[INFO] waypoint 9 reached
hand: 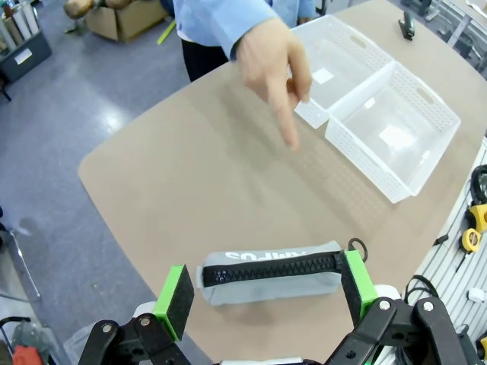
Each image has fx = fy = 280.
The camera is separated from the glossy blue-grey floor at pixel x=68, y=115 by 1.63 meters.
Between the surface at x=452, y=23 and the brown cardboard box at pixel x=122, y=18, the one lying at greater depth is the surface at x=452, y=23.
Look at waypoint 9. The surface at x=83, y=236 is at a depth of 1.32 meters.
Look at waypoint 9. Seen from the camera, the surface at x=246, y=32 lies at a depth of 0.32 meters.
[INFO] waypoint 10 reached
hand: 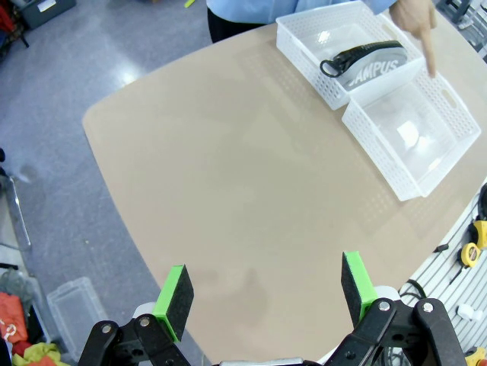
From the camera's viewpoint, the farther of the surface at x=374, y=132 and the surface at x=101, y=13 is the surface at x=101, y=13.
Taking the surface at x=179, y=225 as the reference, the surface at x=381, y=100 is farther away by 0.10 meters.
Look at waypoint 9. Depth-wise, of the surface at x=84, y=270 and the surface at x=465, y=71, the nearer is the surface at x=465, y=71.
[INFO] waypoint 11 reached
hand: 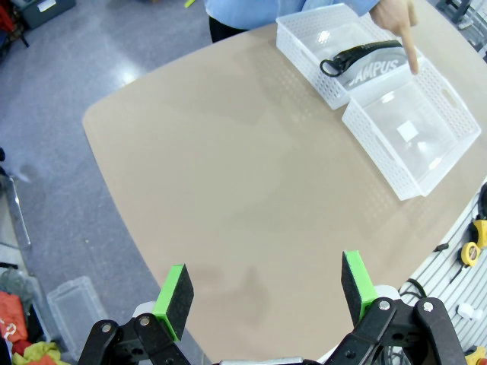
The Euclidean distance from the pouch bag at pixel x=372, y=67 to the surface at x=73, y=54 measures 2.04 meters.
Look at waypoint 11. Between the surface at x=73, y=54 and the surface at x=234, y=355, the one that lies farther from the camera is the surface at x=73, y=54.
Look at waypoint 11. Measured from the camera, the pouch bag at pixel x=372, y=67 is 0.50 meters away.
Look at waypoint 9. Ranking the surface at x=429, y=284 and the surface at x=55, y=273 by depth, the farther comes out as the surface at x=55, y=273.
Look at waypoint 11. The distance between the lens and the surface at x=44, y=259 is 1.18 meters.
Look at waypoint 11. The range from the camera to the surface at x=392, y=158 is 0.42 meters.
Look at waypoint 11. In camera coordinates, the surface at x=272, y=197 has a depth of 0.44 meters.
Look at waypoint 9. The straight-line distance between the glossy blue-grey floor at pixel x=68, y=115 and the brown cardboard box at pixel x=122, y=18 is 0.86 meters.
